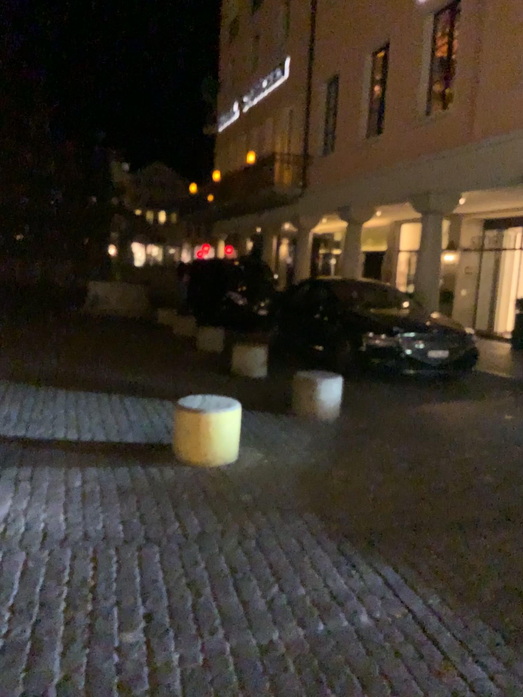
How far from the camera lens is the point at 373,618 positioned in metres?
2.48

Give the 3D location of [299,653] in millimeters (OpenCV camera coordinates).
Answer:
(148, 1178, 2209)

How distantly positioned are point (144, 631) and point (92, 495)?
1443 millimetres

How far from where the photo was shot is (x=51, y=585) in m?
2.58

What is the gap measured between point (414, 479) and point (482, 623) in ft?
5.81

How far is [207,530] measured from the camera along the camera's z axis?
3230mm

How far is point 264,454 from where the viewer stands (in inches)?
180

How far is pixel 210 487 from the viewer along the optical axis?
3.88m

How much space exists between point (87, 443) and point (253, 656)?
2.71 metres

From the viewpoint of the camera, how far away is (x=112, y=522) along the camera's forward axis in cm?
325

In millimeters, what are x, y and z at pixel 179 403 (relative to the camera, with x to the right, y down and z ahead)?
(-599, 461, 4355)

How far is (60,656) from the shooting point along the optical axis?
83.3 inches

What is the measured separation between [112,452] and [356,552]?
6.88 ft

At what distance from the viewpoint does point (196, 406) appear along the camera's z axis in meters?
4.31

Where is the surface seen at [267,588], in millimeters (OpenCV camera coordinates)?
(30, 1125, 2668)

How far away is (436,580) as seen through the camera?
2855 millimetres
